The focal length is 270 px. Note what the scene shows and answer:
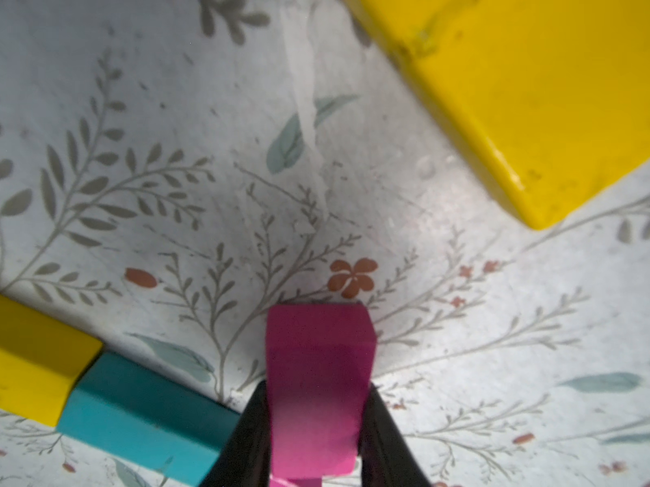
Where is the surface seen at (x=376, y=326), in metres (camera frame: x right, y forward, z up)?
(0.016, 0.087, -0.024)

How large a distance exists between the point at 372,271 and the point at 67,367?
9.6cm

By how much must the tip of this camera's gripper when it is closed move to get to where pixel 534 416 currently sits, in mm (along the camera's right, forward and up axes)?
(80, 9, -12)

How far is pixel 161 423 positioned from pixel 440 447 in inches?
4.26

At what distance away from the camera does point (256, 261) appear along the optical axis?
77 millimetres

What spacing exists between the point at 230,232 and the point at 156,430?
0.069m

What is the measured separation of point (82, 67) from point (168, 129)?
19mm

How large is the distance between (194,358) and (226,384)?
16 millimetres

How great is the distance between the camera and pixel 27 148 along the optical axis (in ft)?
0.210

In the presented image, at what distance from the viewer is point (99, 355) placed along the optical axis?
0.092 m

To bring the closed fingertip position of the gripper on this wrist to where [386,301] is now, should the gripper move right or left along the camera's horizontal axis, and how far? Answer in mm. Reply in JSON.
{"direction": "right", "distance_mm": 19}

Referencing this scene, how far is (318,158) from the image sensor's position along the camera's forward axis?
0.209ft

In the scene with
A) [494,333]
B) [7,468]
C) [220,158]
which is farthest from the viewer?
[7,468]

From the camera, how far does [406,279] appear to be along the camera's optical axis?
78 mm

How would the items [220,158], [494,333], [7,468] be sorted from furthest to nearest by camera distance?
[7,468]
[494,333]
[220,158]

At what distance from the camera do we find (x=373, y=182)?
6.6 centimetres

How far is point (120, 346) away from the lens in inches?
3.71

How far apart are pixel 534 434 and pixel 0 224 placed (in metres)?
0.191

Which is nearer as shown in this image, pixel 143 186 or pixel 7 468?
pixel 143 186

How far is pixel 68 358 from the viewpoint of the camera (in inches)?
3.28

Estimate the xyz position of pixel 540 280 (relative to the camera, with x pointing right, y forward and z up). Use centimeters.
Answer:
(6.0, 7.7, -0.9)

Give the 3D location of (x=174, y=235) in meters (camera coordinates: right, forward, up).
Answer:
(-0.041, 0.074, 0.002)

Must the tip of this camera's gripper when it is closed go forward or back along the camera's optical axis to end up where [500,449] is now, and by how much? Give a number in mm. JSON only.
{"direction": "forward", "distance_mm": 20}

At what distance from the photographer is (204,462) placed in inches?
3.85

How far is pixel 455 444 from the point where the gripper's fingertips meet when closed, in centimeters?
6.5

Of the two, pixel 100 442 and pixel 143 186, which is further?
pixel 100 442
